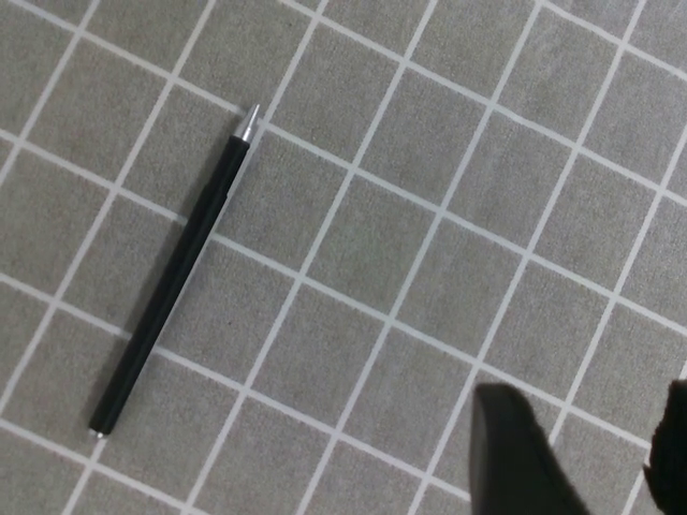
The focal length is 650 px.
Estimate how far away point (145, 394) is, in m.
0.252
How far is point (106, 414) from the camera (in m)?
0.247
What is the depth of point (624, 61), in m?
0.274
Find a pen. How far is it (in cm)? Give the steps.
Pixel: (177, 267)
Edge pixels: (95, 434), (259, 105)
Span in the image = √((259 - 95)² + (434 - 105)²) = 368 px
Actual span ≈ 14.3 cm
Depth = focal length · actual span / span in the image = 650 · 14.3 / 368 = 25.3 cm
